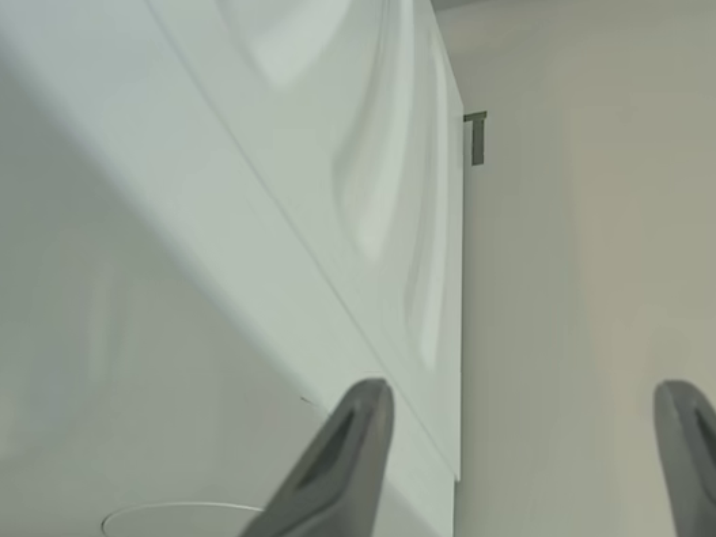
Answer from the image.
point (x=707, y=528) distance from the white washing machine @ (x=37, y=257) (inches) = 6.6
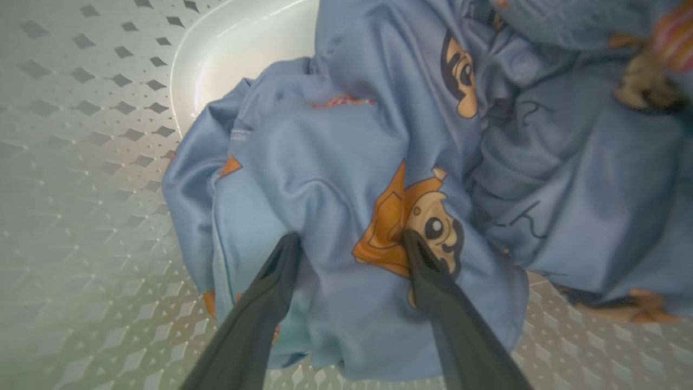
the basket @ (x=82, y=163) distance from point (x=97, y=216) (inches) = 0.8
